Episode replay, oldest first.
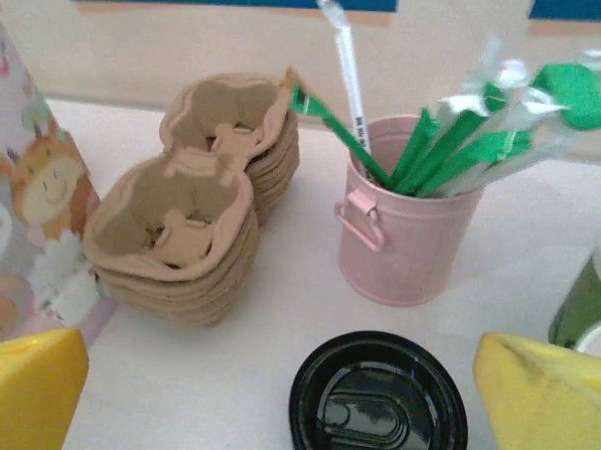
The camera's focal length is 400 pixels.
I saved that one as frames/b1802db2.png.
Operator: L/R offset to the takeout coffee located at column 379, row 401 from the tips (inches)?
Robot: Right 2.3 inches.
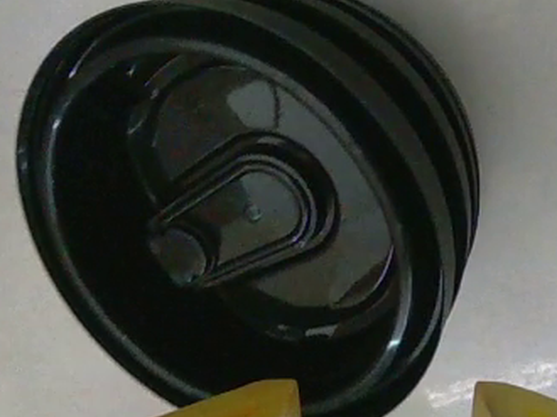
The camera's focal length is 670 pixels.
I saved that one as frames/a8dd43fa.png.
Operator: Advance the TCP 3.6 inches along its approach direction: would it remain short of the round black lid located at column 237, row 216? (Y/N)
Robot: N.
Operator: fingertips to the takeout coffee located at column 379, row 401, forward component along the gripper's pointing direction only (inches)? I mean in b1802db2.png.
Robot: 3.5 inches.
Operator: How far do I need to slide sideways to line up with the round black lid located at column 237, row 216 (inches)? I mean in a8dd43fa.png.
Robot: Left 1.3 inches.
